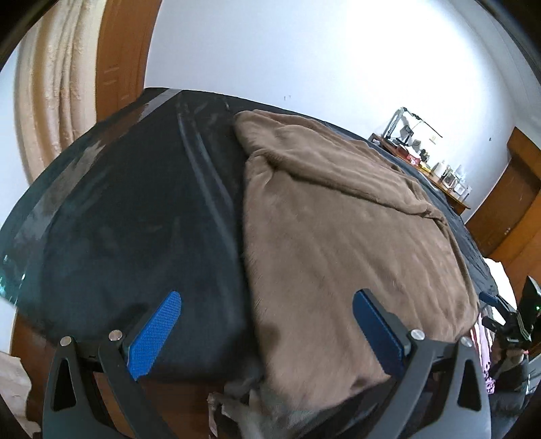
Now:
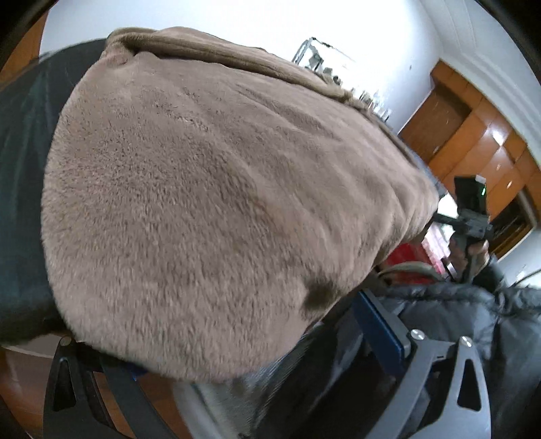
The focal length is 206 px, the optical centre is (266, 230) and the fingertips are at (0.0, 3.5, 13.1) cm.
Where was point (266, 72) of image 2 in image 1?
[370, 199]
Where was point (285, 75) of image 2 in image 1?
[383, 201]
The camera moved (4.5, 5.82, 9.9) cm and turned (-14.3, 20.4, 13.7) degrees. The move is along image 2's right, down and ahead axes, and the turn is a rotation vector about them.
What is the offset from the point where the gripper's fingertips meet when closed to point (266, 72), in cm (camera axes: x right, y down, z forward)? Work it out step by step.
Match in image 1: (370, 199)
Lens distortion: too large to triangulate
Depth ≈ 21.2 cm
Right of the camera ≈ 0.1 cm
Down from the camera ≈ -20.7 cm
From the fingertips = (right, down, depth) − fingertips = (0.1, -20.7, 21.2) − (0.0, 3.5, 13.1) = (0.1, -24.2, 8.1) cm
Between the fingers? no
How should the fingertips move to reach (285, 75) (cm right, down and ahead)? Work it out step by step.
Match in image 1: (383, 201)
Lens distortion: too large to triangulate
Depth ≈ 22.6 cm
Right of the camera ≈ 2.7 cm
Down from the camera ≈ -21.5 cm
From the fingertips = (right, down, depth) − fingertips = (2.7, -21.5, 22.6) − (0.0, 3.5, 13.1) = (2.7, -25.0, 9.5) cm
Between the fingers? no
